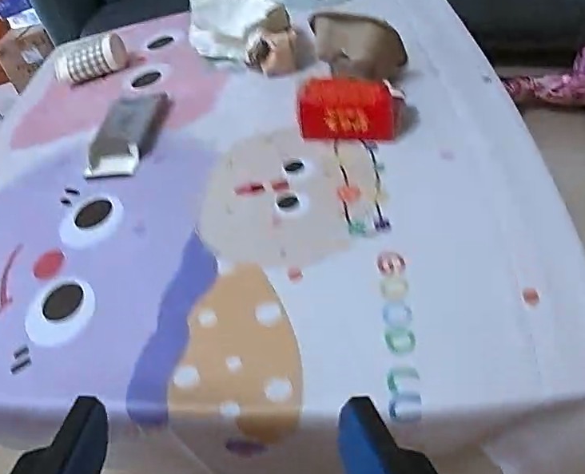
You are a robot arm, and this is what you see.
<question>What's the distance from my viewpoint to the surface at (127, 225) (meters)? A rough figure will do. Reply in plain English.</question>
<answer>The surface at (127, 225) is at a depth of 0.42 m.</answer>
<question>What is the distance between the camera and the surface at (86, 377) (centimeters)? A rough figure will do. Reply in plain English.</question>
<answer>In this image, the depth of the surface at (86, 377) is roughly 32 cm.</answer>
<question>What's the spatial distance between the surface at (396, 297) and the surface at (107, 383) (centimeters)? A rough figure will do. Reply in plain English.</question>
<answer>As the crow flies, the surface at (396, 297) to the surface at (107, 383) is 21 cm.</answer>
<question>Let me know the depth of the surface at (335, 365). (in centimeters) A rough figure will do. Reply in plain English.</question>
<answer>In camera coordinates, the surface at (335, 365) has a depth of 31 cm.</answer>
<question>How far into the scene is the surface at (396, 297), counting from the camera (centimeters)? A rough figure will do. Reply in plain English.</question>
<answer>In this image, the depth of the surface at (396, 297) is roughly 33 cm.</answer>
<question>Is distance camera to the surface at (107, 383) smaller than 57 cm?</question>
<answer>Yes</answer>
